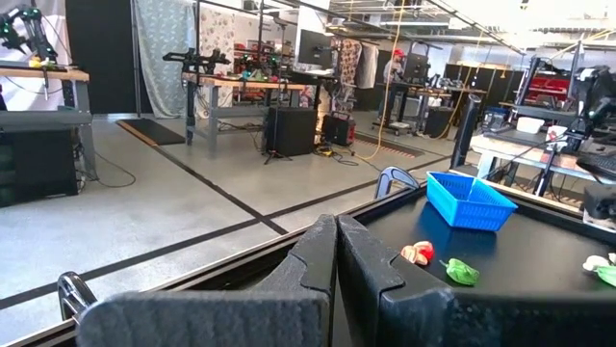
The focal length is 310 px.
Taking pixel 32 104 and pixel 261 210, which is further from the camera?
pixel 32 104

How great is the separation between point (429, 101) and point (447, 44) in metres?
0.868

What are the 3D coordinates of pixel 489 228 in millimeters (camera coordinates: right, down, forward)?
(317, 93, 548)

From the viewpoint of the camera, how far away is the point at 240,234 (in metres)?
2.035

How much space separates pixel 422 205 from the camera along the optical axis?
2.065ft

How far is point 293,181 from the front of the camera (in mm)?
3040

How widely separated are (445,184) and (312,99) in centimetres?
386.2

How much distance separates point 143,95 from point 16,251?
3.043 m

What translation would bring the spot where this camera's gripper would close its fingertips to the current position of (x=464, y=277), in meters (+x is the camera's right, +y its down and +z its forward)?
(0.185, 0.108, 0.282)

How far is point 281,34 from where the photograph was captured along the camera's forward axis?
449.0 cm

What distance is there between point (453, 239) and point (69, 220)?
2.318m

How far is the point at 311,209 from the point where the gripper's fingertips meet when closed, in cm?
240.6

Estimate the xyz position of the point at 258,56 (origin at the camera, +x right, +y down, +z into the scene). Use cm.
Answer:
(-59.1, -137.0, 355.9)

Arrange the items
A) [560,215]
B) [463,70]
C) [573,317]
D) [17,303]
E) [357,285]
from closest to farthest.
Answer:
[573,317]
[357,285]
[560,215]
[17,303]
[463,70]

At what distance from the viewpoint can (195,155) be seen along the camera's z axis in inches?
135.07

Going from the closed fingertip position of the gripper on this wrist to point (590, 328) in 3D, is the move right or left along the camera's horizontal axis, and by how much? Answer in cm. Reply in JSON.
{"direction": "right", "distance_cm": 2.2}

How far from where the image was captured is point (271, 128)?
3747mm

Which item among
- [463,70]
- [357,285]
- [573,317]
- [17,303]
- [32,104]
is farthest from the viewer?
[463,70]

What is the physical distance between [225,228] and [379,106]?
146.67 inches

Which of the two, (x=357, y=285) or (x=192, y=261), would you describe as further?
(x=192, y=261)

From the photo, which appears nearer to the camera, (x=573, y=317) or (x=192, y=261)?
(x=573, y=317)

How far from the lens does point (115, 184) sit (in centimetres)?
253.7

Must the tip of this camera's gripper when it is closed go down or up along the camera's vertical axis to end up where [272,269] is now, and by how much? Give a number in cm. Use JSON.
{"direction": "down", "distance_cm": 9.4}

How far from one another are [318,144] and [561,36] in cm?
347.1

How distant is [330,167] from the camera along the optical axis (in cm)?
360.0

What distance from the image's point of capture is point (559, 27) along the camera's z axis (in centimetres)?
398.4

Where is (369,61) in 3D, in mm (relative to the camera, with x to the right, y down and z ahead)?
(828, -1613, 4366)
